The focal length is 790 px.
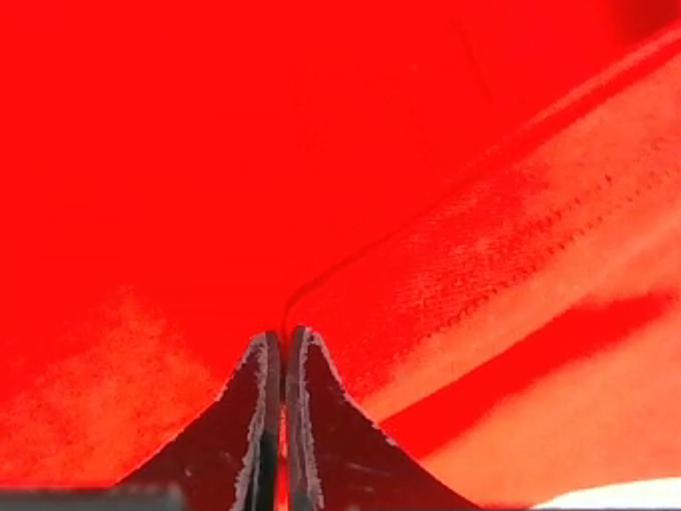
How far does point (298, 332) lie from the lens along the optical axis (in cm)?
14.3

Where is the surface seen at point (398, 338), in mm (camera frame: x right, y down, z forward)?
(11, 17, 158)

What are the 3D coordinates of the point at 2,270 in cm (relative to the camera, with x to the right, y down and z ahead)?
(-7.5, 0.3, 17.0)

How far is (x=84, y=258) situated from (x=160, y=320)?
0.03 metres

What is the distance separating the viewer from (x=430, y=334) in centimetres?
16.0

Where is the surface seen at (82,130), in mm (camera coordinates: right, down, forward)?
(-58, -28, 171)

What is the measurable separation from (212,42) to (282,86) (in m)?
0.02

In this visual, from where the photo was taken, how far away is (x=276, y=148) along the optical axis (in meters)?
0.20

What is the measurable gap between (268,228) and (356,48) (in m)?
0.05

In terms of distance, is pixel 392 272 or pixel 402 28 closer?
pixel 392 272

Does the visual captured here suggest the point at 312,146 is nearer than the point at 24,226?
No

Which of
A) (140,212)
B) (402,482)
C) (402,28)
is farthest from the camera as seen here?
(402,28)

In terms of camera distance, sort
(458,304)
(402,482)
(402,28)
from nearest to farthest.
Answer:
(402,482) < (458,304) < (402,28)

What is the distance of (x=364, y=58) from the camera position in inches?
8.00

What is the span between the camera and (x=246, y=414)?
0.10 meters

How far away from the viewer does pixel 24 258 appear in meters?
0.17

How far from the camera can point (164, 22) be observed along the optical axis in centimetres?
17.5

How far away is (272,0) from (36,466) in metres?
0.13

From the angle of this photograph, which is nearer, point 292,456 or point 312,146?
point 292,456

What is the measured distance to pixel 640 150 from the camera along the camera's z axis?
0.542 feet

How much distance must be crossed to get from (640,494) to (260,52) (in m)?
0.23

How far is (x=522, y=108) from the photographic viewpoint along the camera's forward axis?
0.23 meters

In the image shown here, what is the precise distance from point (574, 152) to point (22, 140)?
0.12m
